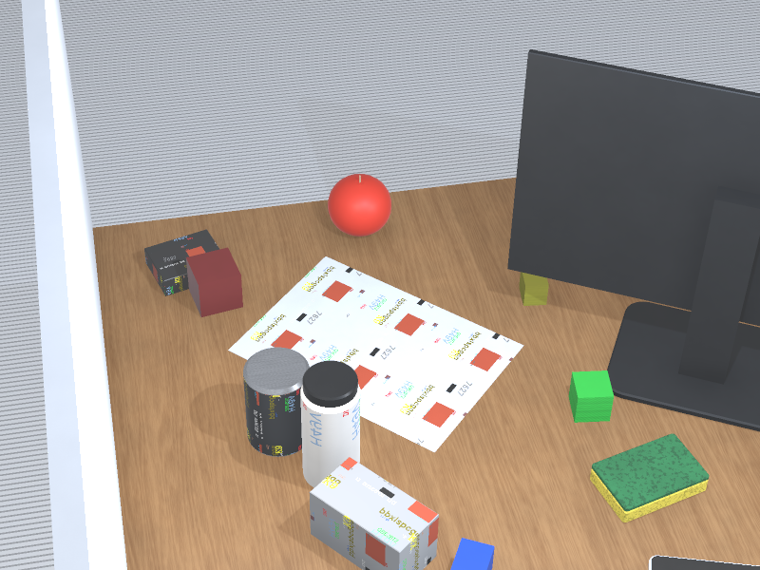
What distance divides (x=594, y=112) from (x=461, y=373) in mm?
372

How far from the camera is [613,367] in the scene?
5.979ft

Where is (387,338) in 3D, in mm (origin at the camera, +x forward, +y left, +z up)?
(1867, -9, -66)

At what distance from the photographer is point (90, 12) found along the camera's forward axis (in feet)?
11.546

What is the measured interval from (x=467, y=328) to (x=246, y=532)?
1.349 feet

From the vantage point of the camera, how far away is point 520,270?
5.987ft

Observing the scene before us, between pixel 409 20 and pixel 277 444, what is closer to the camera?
pixel 277 444

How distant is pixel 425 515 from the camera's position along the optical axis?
1.572 metres

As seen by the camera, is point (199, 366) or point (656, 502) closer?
point (656, 502)

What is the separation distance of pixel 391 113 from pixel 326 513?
1.760 meters

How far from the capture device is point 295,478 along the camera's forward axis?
1.700m

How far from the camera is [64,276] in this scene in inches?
41.89

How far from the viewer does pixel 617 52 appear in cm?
342.7

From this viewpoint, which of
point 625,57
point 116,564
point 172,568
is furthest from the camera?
point 625,57

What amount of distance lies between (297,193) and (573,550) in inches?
60.25

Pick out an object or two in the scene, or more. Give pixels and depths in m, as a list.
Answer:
- box (174, 259): 1.929 m
- block (591, 396): 1.742 m

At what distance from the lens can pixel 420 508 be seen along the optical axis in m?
1.578

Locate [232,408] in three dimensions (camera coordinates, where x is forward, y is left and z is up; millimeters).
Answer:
(1778, 174, -145)
